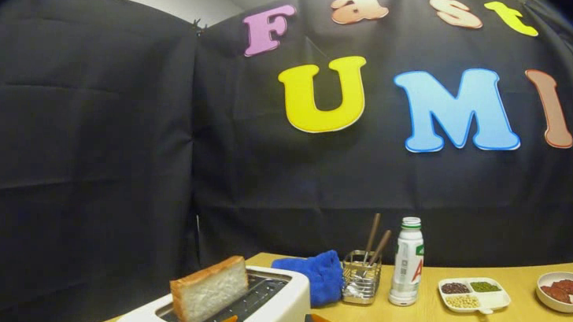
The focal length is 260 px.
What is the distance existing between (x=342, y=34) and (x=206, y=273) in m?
0.960

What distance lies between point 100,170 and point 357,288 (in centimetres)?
89.9

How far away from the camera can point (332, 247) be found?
756mm

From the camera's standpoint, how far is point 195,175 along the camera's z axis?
41.90 inches

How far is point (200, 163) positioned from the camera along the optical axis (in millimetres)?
1054

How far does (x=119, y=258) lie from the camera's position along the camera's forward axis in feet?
2.371

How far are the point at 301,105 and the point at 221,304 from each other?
30.08 inches

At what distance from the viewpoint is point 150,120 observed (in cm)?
94.1

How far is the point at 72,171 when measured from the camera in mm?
646

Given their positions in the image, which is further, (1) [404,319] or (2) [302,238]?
(2) [302,238]

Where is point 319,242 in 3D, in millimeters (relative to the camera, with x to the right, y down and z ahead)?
(109, 295, 777)

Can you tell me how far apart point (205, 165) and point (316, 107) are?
1.717 feet

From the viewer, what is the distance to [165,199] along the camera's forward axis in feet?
3.103

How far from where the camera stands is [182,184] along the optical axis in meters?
1.022

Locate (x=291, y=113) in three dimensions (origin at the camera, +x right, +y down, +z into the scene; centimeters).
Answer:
(1.8, -19.0, 88.2)

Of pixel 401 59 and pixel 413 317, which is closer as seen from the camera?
pixel 413 317

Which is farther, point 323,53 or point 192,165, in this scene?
point 192,165
